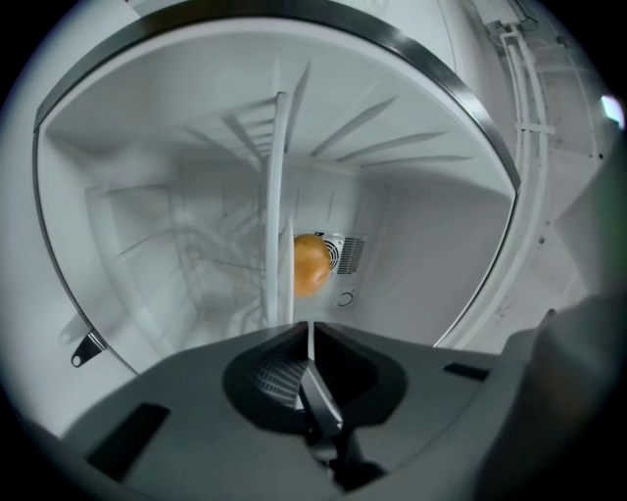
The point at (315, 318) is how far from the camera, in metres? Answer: around 0.356 m
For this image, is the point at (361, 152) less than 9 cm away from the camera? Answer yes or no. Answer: no
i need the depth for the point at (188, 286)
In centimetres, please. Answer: around 22.5 cm
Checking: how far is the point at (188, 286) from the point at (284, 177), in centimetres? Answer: around 26.3 cm
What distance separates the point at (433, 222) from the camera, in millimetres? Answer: around 187 mm
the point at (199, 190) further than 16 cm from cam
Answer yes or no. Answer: yes
